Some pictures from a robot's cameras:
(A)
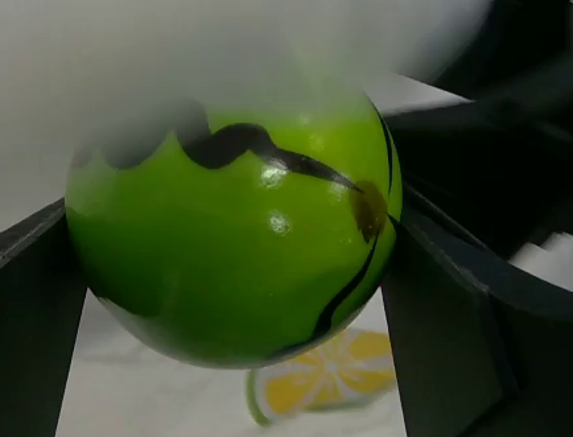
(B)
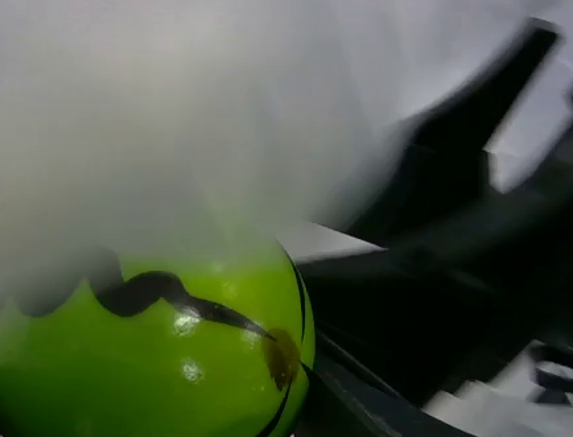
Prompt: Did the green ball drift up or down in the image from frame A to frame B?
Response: down

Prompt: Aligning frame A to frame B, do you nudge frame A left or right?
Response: left

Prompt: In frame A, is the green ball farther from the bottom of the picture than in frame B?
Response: yes

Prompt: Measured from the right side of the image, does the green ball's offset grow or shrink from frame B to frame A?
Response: shrink

